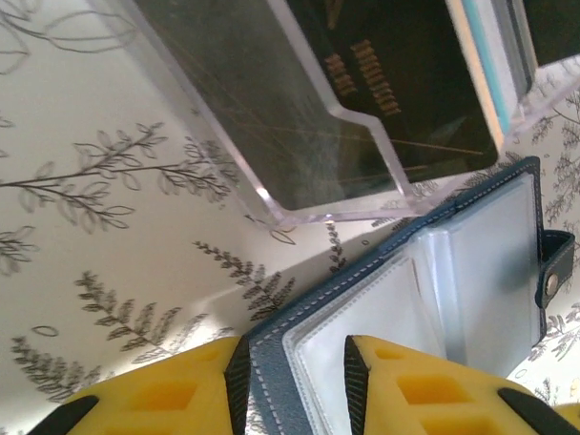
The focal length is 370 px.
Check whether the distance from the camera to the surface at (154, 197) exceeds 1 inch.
yep
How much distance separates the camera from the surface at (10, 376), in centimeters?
The depth is 8.6 centimeters.
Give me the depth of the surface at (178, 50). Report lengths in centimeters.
I'd say 7.9 centimeters.
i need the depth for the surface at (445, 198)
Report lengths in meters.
Maybe 0.148 meters.
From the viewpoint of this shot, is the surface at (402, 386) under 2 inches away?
nope
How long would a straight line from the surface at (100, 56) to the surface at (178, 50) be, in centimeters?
Roughly 1.9 centimeters.
